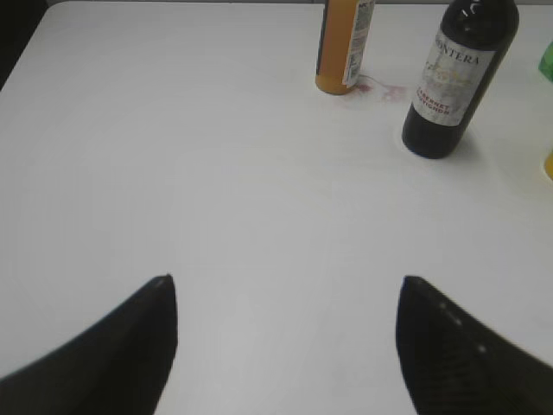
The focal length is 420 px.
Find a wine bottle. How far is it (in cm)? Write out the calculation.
Pixel: (460, 78)
Endpoints: (426, 63), (487, 86)
Apparent size = √((487 - 426)² + (86 - 63)²) = 65 px
Physical size ≈ 5.8 cm
Distance from the camera = focal length × physical size / apparent size = 420 × 5.8 / 65 = 37.5 cm
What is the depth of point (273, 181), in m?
0.428
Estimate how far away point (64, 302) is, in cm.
33.9
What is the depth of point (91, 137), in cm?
45.8
